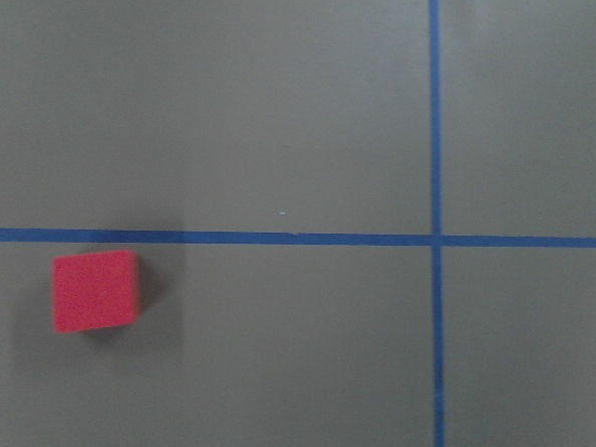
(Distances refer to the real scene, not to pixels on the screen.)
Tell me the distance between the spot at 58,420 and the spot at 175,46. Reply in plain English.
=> 31.5 centimetres or so.
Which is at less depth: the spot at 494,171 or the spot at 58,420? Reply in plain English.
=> It's the spot at 58,420.
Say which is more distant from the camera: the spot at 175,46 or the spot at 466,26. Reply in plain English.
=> That would be the spot at 466,26.
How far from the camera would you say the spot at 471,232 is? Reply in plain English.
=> Around 44.0 centimetres.
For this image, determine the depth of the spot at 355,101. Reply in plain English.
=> Depth: 42.9 centimetres.
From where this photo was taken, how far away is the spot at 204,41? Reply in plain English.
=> It's roughly 40.6 centimetres from the lens.
